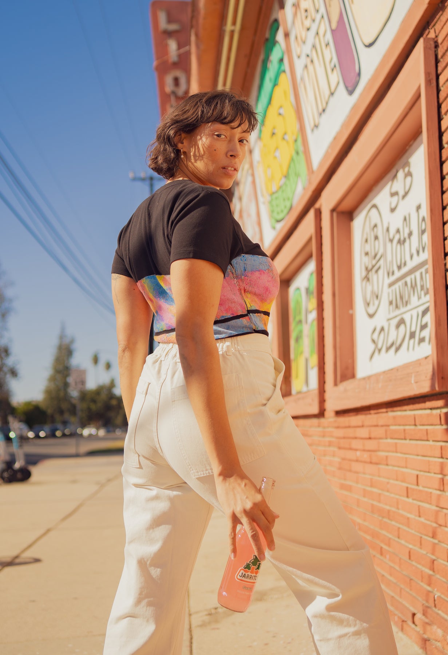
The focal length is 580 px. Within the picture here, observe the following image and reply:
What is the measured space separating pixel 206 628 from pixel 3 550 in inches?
116

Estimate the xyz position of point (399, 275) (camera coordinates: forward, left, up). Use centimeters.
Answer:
(362, -109, 33)

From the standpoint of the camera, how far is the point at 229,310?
1.59 metres

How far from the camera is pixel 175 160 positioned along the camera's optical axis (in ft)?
5.96

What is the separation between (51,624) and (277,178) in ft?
15.2

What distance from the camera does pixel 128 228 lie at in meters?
1.83

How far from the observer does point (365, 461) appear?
3654 millimetres

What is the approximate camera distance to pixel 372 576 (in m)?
1.45

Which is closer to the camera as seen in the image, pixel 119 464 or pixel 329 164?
pixel 329 164

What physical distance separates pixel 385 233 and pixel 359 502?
1.77 m

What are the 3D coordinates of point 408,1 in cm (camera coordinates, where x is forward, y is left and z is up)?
(292, -93, 164)

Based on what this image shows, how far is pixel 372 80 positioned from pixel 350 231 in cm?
131

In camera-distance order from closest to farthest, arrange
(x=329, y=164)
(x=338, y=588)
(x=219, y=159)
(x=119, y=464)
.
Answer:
(x=338, y=588), (x=219, y=159), (x=329, y=164), (x=119, y=464)

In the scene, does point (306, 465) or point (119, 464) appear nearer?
point (306, 465)

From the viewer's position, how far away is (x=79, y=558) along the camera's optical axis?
4957 mm

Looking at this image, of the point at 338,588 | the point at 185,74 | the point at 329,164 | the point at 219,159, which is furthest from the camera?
the point at 185,74

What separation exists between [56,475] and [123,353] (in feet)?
44.4

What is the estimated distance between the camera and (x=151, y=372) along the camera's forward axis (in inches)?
63.7

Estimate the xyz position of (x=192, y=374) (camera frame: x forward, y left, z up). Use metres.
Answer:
(1.40, 0.08, -0.11)

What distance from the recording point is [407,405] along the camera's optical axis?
2959 mm

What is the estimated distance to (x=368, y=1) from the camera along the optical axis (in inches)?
136

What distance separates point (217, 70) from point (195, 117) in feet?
22.7

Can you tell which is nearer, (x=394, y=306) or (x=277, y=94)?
(x=394, y=306)
